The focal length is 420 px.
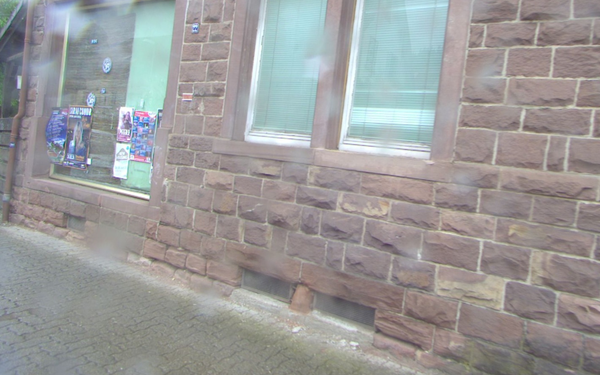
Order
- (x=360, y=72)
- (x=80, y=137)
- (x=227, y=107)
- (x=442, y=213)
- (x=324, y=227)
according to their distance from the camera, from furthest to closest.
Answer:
(x=80, y=137)
(x=227, y=107)
(x=360, y=72)
(x=324, y=227)
(x=442, y=213)

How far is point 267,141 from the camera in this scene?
416cm

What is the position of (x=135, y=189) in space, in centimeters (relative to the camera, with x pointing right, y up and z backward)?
(-204, -2, -547)

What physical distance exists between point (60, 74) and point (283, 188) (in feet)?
14.8

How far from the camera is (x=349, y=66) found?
362 cm

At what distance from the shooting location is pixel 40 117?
634 centimetres

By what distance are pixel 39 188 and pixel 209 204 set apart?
11.0ft

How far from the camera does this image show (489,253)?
2678mm

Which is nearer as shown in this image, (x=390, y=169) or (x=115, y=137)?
(x=390, y=169)

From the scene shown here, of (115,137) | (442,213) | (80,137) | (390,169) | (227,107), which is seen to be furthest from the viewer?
(80,137)

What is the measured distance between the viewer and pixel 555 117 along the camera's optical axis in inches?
99.0

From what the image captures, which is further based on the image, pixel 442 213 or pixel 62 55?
pixel 62 55

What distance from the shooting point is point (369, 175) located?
3.27 m

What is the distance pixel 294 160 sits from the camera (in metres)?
3.69

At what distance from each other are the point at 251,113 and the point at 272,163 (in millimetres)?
758

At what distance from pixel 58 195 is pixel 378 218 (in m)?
4.61

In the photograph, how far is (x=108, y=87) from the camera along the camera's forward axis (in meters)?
5.74

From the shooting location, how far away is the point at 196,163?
4.44 metres

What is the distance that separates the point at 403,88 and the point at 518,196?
1285 mm

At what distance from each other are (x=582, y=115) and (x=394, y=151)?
1.36m

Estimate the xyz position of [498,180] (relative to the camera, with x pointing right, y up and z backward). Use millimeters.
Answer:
(1336, 42, -2697)

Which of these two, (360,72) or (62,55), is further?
(62,55)

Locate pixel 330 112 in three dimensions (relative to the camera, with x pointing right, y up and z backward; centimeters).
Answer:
(26, 62, -354)
